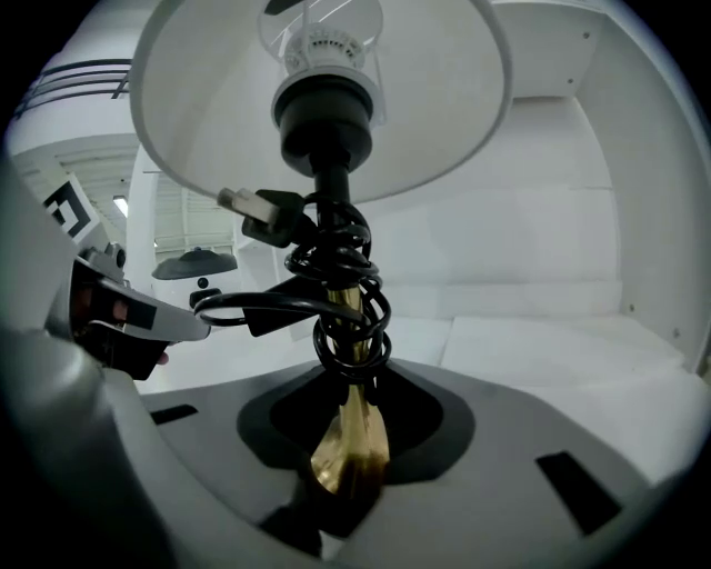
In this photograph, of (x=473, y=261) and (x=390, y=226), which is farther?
(x=390, y=226)

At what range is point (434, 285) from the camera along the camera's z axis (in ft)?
1.25

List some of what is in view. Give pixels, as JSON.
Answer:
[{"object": "shade", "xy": [210, 100]}, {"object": "brass stem", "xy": [353, 433]}, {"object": "black cord", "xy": [339, 283]}]

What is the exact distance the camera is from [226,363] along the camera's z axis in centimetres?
27.1

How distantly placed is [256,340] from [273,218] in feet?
1.36

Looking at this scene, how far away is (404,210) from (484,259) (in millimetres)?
223

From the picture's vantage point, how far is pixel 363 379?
8.8cm

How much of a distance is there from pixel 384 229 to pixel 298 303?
16.33 inches

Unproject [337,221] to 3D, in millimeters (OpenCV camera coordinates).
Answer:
(-11, -30, 84)

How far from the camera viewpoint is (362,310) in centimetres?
9.1

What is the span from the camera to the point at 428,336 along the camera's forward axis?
0.32 meters

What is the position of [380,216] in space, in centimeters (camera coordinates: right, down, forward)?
(6.3, -17.8, 44.8)

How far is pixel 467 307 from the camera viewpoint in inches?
13.40

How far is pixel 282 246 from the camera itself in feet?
0.25

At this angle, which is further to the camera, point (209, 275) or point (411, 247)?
point (209, 275)

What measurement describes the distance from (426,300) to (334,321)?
35.8 cm

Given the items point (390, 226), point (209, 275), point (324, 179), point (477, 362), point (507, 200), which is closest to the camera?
point (324, 179)

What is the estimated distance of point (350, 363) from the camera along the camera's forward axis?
0.289ft
